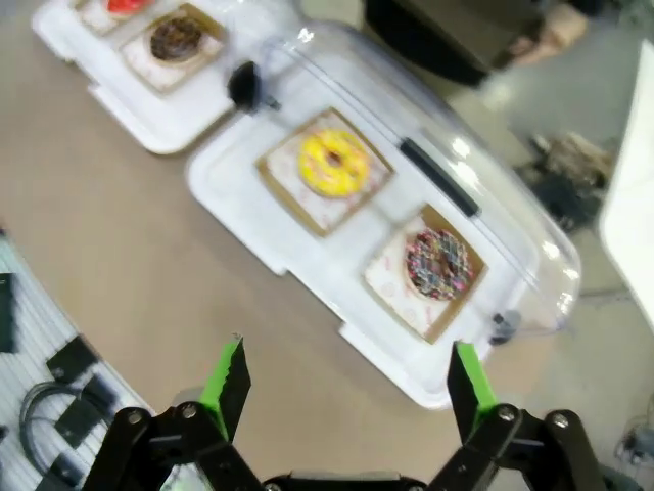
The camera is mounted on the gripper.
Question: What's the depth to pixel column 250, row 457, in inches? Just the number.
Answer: 16.6

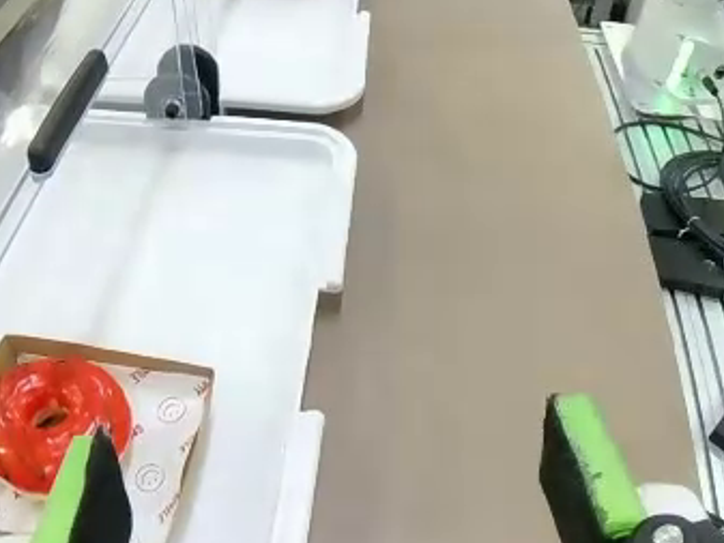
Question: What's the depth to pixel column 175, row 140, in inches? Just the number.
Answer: 24.6

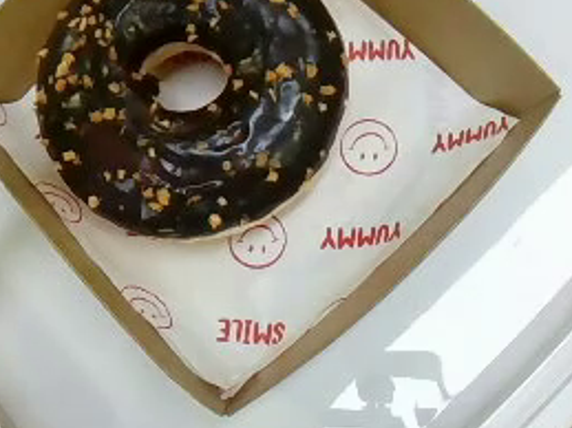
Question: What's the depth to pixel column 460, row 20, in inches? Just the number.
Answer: 9.1

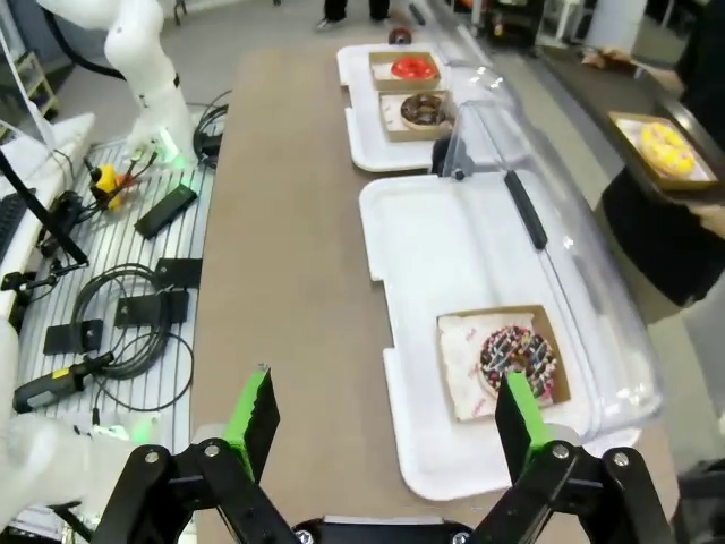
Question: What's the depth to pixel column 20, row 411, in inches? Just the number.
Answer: 21.7

